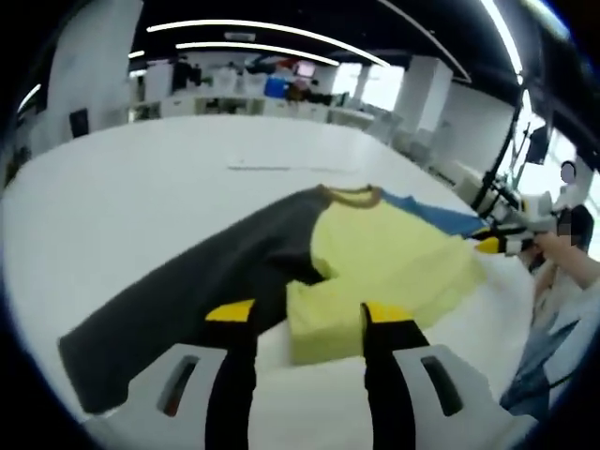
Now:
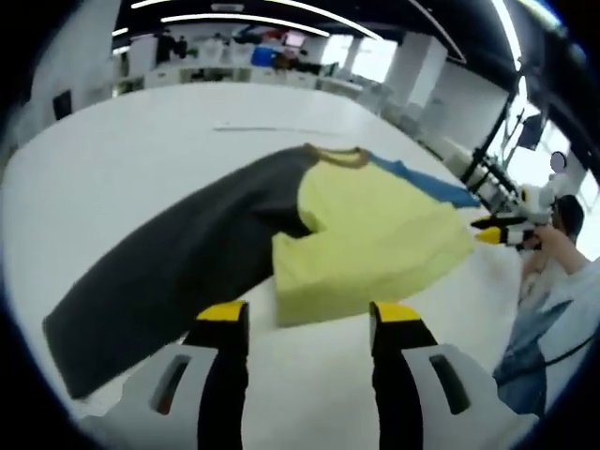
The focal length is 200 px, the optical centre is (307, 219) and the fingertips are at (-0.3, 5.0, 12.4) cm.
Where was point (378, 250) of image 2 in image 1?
[387, 291]
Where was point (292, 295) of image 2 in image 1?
[305, 339]
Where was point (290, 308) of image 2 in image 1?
[303, 350]
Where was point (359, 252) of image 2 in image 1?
[369, 295]
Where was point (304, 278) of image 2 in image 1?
[316, 324]
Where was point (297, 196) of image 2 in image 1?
[311, 242]
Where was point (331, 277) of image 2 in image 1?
[342, 320]
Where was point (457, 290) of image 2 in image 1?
[466, 322]
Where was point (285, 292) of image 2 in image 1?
[298, 335]
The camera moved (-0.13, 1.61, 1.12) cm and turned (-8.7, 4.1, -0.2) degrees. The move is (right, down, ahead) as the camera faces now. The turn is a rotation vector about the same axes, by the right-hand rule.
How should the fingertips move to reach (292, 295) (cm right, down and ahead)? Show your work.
Match in image 1: (305, 339)
Lens distortion: too large to triangulate
Estimated depth: about 13.3 cm
Right of the camera: about -1.0 cm
Down from the camera: about 5.4 cm
Offset = (right, down, depth) - fingertips = (-1.0, 5.4, 13.3) - (-0.3, 5.0, 12.4) = (-0.7, 0.4, 0.9) cm
Between the fingers? maybe
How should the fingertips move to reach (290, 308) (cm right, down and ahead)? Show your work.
Match in image 1: (303, 350)
Lens distortion: too large to triangulate
Estimated depth: about 13.3 cm
Right of the camera: about -1.2 cm
Down from the camera: about 6.4 cm
Offset = (right, down, depth) - fingertips = (-1.2, 6.4, 13.3) - (-0.3, 5.0, 12.4) = (-0.9, 1.4, 0.9) cm
Between the fingers? maybe
